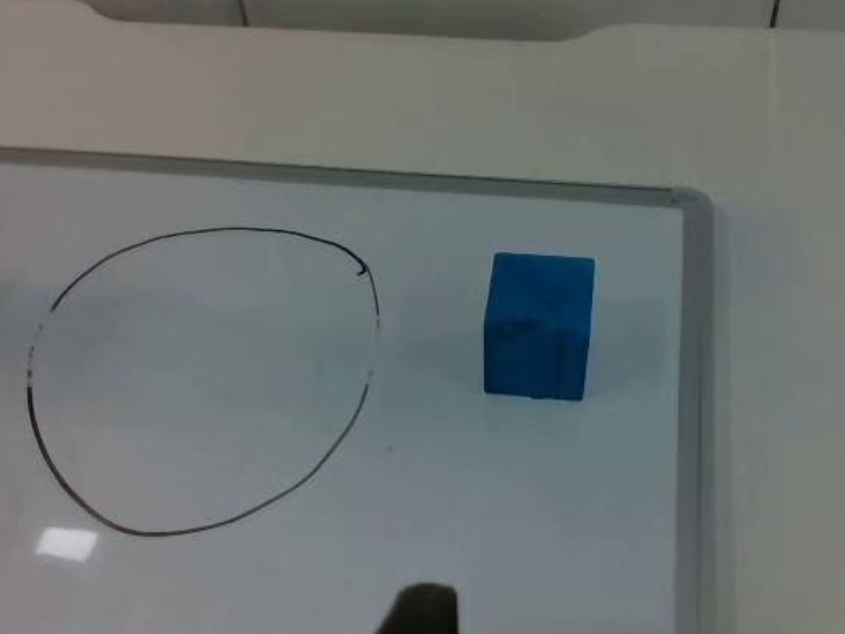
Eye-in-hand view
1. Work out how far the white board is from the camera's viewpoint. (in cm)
The range from the camera to the white board is 50.3 centimeters.
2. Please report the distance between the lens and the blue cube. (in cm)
The camera is separated from the blue cube by 45.6 centimeters.
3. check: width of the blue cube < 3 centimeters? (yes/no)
No.
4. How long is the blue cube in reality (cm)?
The overall length of the blue cube works out to 6.8 centimeters.
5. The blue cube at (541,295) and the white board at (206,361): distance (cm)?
The estimated distance from the white board at (206,361) to the blue cube at (541,295) is 17.7 centimeters.
